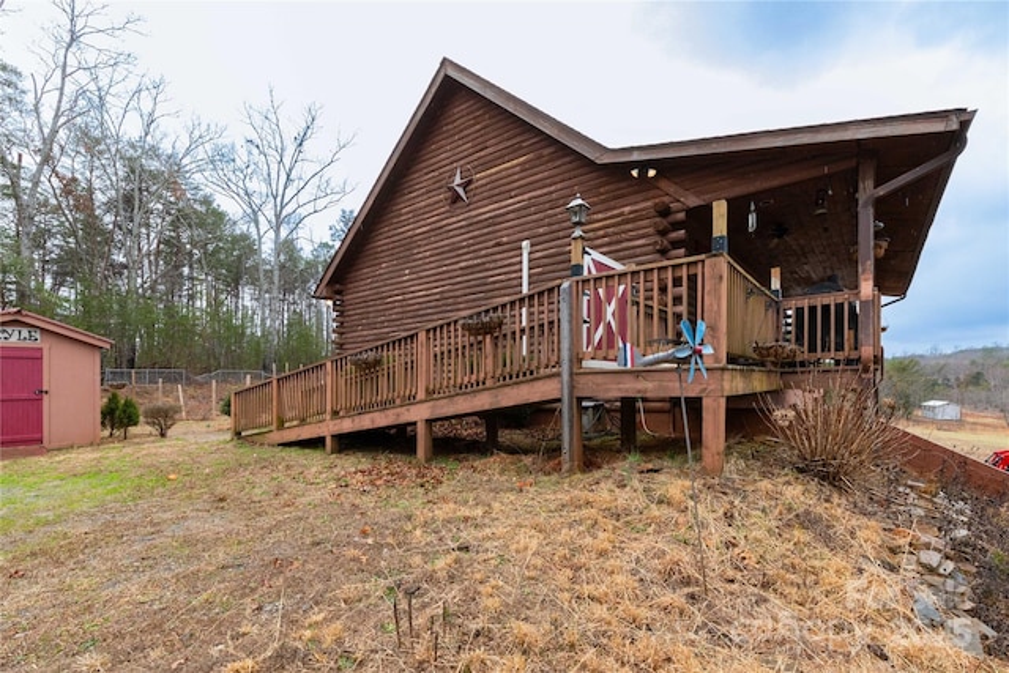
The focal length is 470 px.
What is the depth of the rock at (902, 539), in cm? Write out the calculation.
Edge pixels: (888, 537), (918, 537)
Physical size ≈ 19.9 cm
Size in the image = 918 - 888 = 30 px
Depth = focal length × physical size / size in the image = 470 × 19.9 / 30 = 311.8 cm
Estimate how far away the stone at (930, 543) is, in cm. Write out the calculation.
Edge pixels: (911, 541), (944, 543)
Physical size ≈ 21.2 cm
Size in the image = √((944 - 911)² + (543 - 541)²) = 33 px
Depth = focal length × physical size / size in the image = 470 × 21.2 / 33 = 301.9 cm
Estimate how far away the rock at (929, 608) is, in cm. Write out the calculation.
Edge pixels: (917, 593), (935, 626)
Physical size ≈ 19.0 cm
Size in the image = √((935 - 917)² + (626 - 593)²) = 38 px
Depth = focal length × physical size / size in the image = 470 × 19.0 / 38 = 235.0 cm
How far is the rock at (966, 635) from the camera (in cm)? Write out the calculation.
Edge pixels: (953, 617), (980, 657)
Physical size ≈ 23.0 cm
Size in the image = √((980 - 953)² + (657 - 617)²) = 48 px
Depth = focal length × physical size / size in the image = 470 × 23.0 / 48 = 225.2 cm
